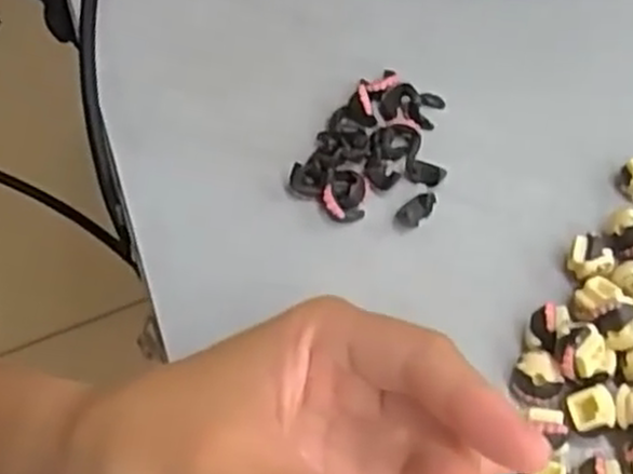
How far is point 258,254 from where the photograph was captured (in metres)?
0.29

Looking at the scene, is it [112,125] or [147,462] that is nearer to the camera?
[147,462]

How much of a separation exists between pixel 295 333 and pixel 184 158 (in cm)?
12.5

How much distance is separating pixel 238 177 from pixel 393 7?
107mm

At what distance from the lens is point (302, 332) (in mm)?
214

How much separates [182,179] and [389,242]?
3.29 inches

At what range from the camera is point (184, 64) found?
33.5cm

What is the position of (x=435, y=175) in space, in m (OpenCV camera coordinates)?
(0.046, -0.024, 0.296)

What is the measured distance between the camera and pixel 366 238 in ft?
0.96

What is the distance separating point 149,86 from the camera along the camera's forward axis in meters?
0.33

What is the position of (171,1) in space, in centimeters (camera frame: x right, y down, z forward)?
(-6.2, -10.4, 35.5)

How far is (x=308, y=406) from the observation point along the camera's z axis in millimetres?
223

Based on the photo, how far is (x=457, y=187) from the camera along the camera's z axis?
294mm

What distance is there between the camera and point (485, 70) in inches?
12.45

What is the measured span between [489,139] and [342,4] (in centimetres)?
9.8

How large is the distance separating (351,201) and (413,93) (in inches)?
2.13

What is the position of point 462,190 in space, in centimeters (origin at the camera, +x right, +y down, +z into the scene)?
(5.6, -1.8, 29.4)

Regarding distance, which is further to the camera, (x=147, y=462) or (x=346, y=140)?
(x=346, y=140)

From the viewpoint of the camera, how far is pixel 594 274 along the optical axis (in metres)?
0.26

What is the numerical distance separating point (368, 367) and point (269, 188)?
121 mm
